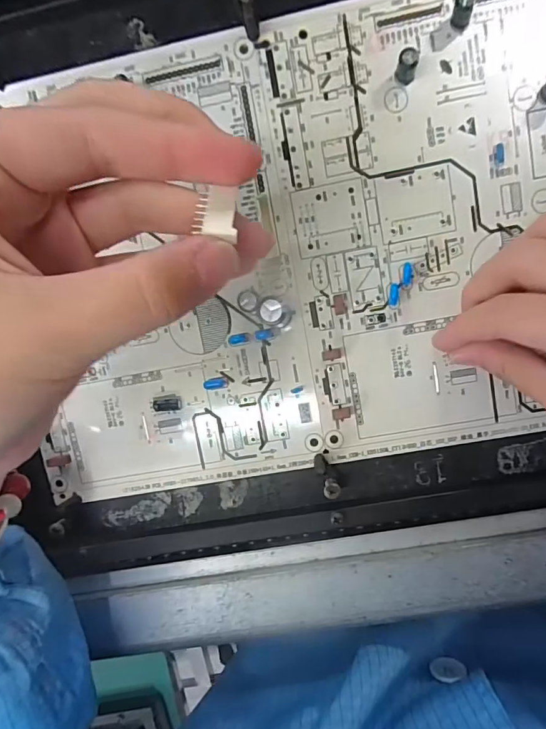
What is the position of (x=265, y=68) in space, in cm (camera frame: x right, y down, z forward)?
(-0.2, -12.8, 22.2)

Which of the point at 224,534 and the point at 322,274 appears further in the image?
the point at 224,534

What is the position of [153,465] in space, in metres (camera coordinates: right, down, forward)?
(-0.060, 0.052, 0.235)

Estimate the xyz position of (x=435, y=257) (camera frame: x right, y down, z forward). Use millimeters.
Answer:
(75, -47, 212)

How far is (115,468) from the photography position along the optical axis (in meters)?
0.238

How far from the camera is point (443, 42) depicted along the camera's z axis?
0.210 meters

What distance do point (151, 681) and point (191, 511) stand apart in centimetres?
29.7

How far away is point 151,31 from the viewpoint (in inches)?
9.02

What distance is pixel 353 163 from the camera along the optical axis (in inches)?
8.53

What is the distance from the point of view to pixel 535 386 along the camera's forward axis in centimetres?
17.3

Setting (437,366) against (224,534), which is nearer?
(437,366)

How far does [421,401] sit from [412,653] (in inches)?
5.63

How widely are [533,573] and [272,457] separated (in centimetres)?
13.5

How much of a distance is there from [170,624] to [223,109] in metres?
0.246

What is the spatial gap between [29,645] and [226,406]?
0.122m

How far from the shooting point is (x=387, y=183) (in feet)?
0.704

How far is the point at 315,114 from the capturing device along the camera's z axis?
0.719 feet

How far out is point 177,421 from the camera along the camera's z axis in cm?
23.2

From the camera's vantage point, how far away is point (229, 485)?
22.8 centimetres

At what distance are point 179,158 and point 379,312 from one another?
120mm

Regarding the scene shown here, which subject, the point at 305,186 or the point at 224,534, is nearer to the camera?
the point at 305,186
